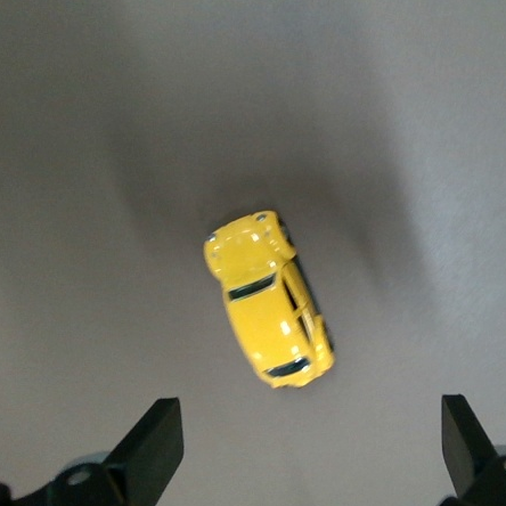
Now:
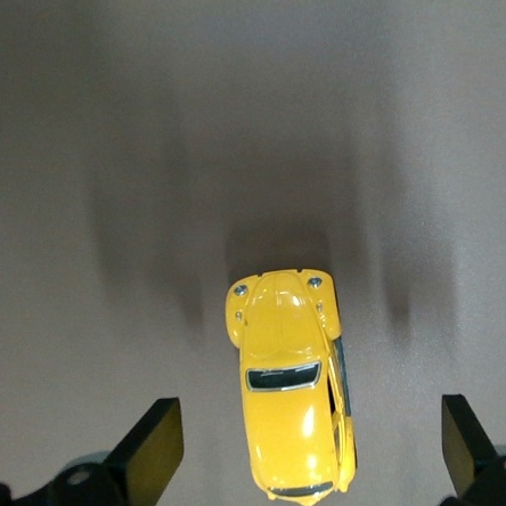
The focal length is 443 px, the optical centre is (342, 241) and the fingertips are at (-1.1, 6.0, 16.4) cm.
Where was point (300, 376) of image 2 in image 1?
[263, 284]
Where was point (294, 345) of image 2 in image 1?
[255, 265]
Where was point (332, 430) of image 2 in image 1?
[294, 317]
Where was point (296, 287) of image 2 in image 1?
[250, 225]
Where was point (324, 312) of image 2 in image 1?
[272, 238]
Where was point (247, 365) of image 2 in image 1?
[227, 288]
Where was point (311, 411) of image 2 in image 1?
[276, 305]
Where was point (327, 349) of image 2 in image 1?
[280, 263]
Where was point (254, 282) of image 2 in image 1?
[222, 230]
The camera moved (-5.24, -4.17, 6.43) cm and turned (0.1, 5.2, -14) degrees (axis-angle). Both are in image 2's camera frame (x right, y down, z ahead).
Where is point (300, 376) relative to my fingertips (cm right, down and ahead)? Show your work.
Match in image 1: (263, 284)
Lens distortion: small
Without the rotation = (263, 284) rotated by (-0.1, -5.2, 14) degrees = (213, 260)
Disparity in y = 260 − 376 = -116 px
Pixels from centre = 260 − 241 = 19 px
Depth = (focal length × move down − pixels from centre × move ahead) ÷ disparity = (443 × (-4.17) − 19 × 6.43) ÷ (-116) = (-1847.31 − 122.17) ÷ (-116) = -1969.48 ÷ (-116) = 17.0 cm
Right of the camera = (x − centre x) × depth ÷ focal length = (300 − 342) × 17.0 ÷ 443 = -1.6 cm
Down from the camera = (y − centre y) × depth ÷ focal length = (376 − 241) × 17.0 ÷ 443 = 5.2 cm
Offset = (right, down, depth) − fingertips = (-1.6, 5.2, 17.0) − (-1.1, 6.0, 16.4) = (-0.5, -0.8, 0.6) cm
Would closing now pinch that exact spot? maybe
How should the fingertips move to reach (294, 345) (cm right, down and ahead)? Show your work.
Match in image 1: (255, 265)
Lens distortion: small
Without the rotation = (255, 265) rotated by (-0.1, -5.2, 14) degrees = (209, 239)
Disparity in y = 239 − 345 = -106 px
Pixels from centre = 239 − 241 = -2 px
Depth = (focal length × move down − pixels from centre × move ahead) ÷ disparity = (443 × (-4.17) − (-2) × 6.43) ÷ (-106) = (-1847.31 − (-12.86)) ÷ (-106) = -1834.45 ÷ (-106) = 17.3 cm
Right of the camera = (x − centre x) × depth ÷ focal length = (294 − 342) × 17.3 ÷ 443 = -1.9 cm
Down from the camera = (y − centre y) × depth ÷ focal length = (345 − 241) × 17.3 ÷ 443 = 4.1 cm
Offset = (right, down, depth) − fingertips = (-1.9, 4.1, 17.3) − (-1.1, 6.0, 16.4) = (-0.8, -1.9, 0.9) cm
Would closing now pinch that exact spot? maybe
